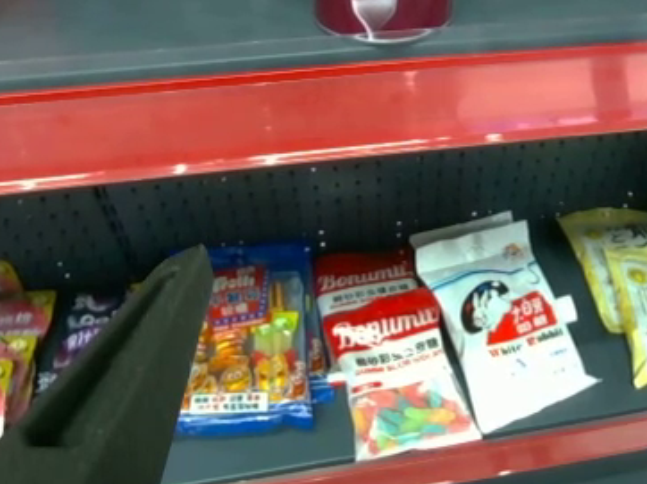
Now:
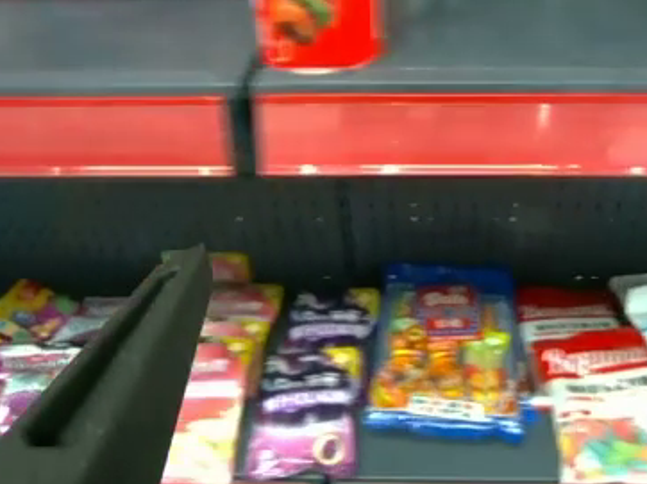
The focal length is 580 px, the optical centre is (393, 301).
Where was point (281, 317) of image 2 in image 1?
[54, 326]
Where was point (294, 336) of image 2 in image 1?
[69, 346]
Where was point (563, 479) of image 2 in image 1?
[359, 455]
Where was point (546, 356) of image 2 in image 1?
[336, 330]
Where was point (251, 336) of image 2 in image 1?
[12, 355]
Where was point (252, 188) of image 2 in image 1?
out of view
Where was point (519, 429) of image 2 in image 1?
[309, 412]
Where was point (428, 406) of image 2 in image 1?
[210, 403]
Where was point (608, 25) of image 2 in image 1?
out of view
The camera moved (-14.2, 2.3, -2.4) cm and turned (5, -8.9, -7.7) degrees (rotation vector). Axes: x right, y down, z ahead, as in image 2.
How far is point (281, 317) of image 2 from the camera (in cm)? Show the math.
Same point in image 1: (54, 326)
Lens distortion: small
Without the rotation = (54, 326) rotated by (-5, 8.9, 7.7) degrees = (161, 336)
Parallax in x = 161 - 281 = -120 px
Pixels from centre = 161 - 393 = -232 px
Depth = (focal length * move right - pixels from centre * move ahead) / parallax = (580 * (-14.2) - (-232) * (-2.4)) / (-120) = (-8236 - 556.8) / (-120) = -8792.8 / (-120) = 73.3 cm
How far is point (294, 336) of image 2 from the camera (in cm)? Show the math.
Same point in image 1: (69, 346)
Lens distortion: small
Without the rotation = (69, 346) rotated by (-5, 8.9, 7.7) degrees = (171, 357)
Parallax in x = 171 - 294 = -123 px
Pixels from centre = 171 - 393 = -222 px
Depth = (focal length * move right - pixels from centre * move ahead) / parallax = (580 * (-14.2) - (-222) * (-2.4)) / (-123) = (-8236 - 532.8) / (-123) = -8768.8 / (-123) = 71.3 cm
